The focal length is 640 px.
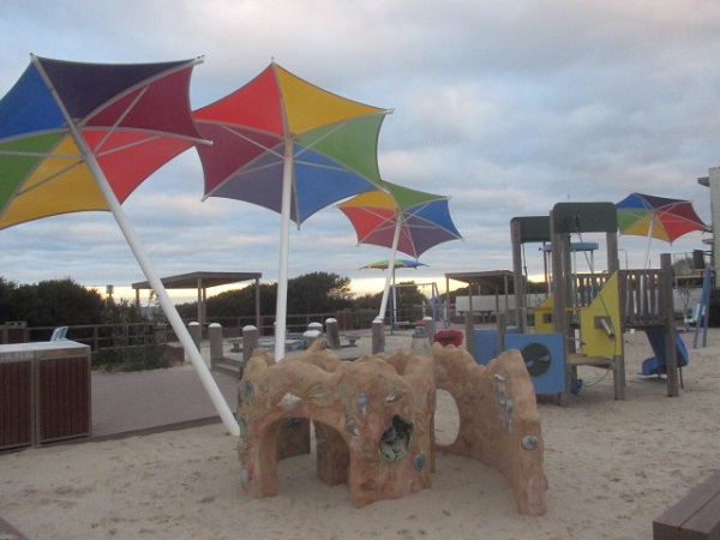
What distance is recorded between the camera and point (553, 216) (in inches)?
406

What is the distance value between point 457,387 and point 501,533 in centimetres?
188

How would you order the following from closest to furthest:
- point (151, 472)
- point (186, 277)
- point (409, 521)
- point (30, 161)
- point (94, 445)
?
point (409, 521) → point (151, 472) → point (94, 445) → point (30, 161) → point (186, 277)

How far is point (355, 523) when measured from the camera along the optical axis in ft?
15.4

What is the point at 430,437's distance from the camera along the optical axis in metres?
5.68

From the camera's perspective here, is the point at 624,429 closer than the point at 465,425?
No

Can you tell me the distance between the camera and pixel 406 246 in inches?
933

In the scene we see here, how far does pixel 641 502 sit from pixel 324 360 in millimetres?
2909

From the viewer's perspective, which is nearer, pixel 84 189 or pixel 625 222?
pixel 84 189

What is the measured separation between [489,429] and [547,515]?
116cm

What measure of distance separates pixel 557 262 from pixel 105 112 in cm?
688

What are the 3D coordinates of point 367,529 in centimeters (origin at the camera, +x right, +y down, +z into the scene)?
(6, 187, 459)

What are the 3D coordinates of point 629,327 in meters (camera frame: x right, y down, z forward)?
(4.35, 0.92, 10.29)

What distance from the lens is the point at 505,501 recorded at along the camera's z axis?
16.7ft

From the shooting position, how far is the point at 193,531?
15.4 ft

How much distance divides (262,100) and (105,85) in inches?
122

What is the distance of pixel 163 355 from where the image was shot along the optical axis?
51.4ft

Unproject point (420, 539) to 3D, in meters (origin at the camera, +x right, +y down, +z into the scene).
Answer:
(0.42, 1.87, 4.41)

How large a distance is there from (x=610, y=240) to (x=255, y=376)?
7.31m

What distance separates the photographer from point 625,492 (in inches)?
211

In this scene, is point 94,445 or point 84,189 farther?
point 84,189

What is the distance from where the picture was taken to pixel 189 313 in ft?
120

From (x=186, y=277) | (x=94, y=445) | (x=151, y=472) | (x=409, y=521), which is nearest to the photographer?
(x=409, y=521)
